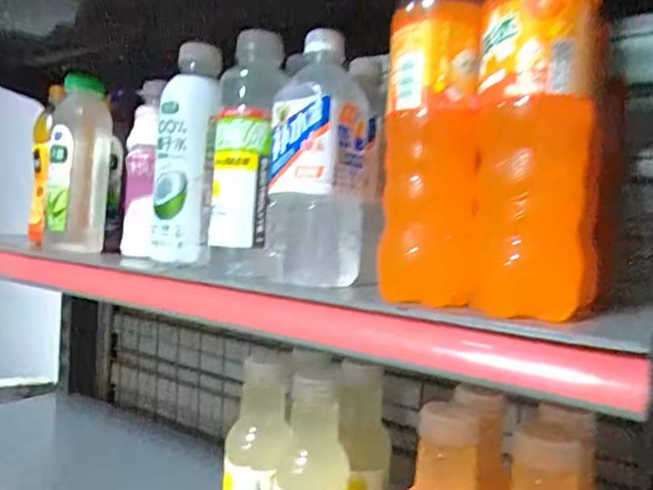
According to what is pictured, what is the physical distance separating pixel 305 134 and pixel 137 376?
756 mm

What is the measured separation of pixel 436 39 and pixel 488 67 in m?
0.040

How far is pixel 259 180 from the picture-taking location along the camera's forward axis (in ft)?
1.429

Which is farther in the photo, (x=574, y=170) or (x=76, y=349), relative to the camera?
(x=76, y=349)

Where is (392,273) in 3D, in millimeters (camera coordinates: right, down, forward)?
(42, 18, 340)

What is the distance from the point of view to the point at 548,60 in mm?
277

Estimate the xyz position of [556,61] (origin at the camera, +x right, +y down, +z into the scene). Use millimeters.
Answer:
(120, -96, 275)

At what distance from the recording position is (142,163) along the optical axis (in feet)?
1.875

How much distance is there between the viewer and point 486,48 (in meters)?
0.304

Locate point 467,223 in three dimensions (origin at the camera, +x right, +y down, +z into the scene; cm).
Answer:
(8.4, -1.3, 31.3)

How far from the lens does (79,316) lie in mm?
983

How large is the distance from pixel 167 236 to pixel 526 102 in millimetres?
334

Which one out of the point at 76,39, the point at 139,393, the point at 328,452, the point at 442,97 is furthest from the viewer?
the point at 139,393

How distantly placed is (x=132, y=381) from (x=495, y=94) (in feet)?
2.950

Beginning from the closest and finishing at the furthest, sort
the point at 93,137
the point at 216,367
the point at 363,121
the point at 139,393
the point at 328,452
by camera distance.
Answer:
1. the point at 363,121
2. the point at 328,452
3. the point at 93,137
4. the point at 216,367
5. the point at 139,393

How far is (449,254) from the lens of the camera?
12.73 inches

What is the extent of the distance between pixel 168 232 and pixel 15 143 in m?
0.609

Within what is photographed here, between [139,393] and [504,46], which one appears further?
[139,393]

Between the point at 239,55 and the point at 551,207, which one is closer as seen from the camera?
the point at 551,207

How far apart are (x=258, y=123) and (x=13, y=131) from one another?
68.7 centimetres

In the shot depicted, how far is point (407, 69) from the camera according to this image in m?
0.324

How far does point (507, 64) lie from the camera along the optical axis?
28.8 cm

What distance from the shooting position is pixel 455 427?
1.187 ft
